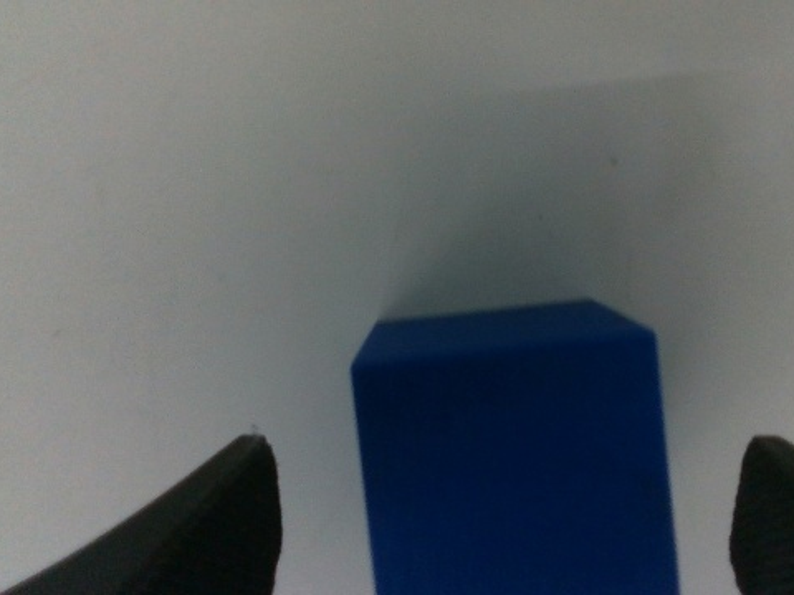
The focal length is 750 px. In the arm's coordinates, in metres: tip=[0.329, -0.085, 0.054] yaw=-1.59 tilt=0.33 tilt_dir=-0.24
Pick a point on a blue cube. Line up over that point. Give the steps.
Blue cube: pixel (508, 445)
Spot straight below the gripper: (501, 502)
Offset right in the image ≈ 0.001 m
Offset up in the image ≈ 0.010 m
Image right, in the arm's axes = (cos(yaw), sin(yaw)) = (cos(-1.59), sin(-1.59)) = (-0.019, -1.000)
Image up, in the arm's axes = (-sin(yaw), cos(yaw)) = (1.000, -0.019)
Move = offset right * image right + offset up * image up = 0.001 * (-0.019, -1.000) + 0.010 * (1.000, -0.019) = (0.010, -0.001) m
Target = tip + move = (0.329, -0.085) + (0.010, -0.001) = (0.339, -0.086) m
Length of the move = sqrt(0.010^2 + (-0.001)^2) = 0.010 m
Lined up before the move (within 0.02 m)? 0.010 < 0.02, so yes
